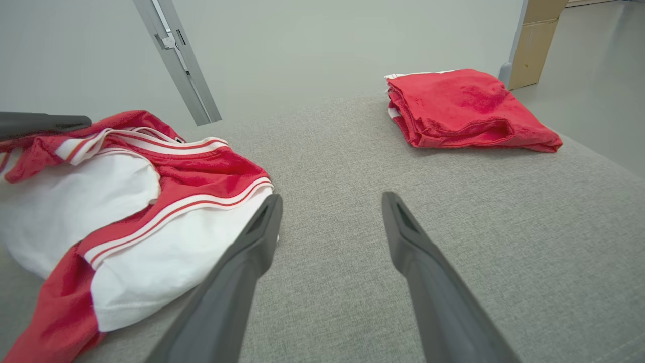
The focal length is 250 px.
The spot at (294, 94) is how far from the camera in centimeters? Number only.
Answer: 74.3
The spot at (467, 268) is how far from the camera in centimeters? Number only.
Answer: 17.7
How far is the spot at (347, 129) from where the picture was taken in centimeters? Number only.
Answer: 33.2
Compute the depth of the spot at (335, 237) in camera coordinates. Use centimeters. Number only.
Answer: 20.6
